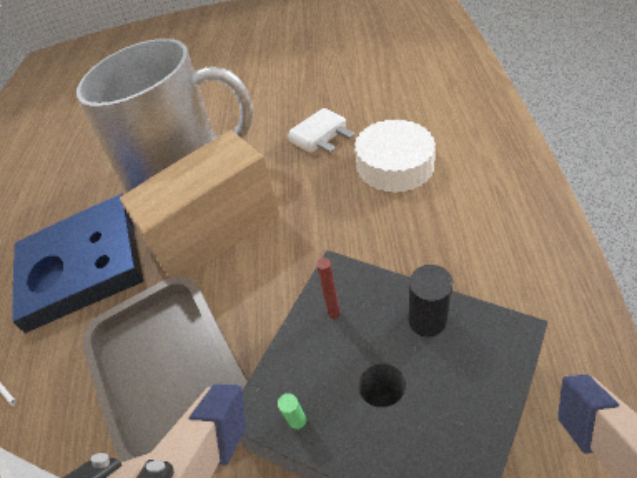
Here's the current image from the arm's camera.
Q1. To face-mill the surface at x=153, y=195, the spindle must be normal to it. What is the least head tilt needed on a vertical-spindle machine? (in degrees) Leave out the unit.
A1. 0

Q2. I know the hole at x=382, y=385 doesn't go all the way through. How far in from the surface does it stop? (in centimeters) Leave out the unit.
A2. 3.7

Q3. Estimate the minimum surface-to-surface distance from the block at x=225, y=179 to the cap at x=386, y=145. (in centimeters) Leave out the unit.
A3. 6.7

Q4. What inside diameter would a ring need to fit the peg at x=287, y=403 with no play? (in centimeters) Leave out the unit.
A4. 0.8

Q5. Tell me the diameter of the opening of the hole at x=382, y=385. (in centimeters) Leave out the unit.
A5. 2.2

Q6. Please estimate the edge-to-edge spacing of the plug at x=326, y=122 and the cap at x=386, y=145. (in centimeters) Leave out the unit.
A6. 1.4

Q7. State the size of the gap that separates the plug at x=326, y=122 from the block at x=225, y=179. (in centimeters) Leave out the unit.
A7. 5.3

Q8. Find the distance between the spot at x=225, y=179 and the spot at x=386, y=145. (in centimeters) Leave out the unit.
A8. 12.4

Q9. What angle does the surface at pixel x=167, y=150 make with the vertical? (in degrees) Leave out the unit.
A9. 0

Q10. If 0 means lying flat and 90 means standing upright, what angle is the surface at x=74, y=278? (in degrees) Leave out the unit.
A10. 0

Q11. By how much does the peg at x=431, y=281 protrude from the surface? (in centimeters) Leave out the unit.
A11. 3.4

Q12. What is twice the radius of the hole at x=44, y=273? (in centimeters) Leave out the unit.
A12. 3.4

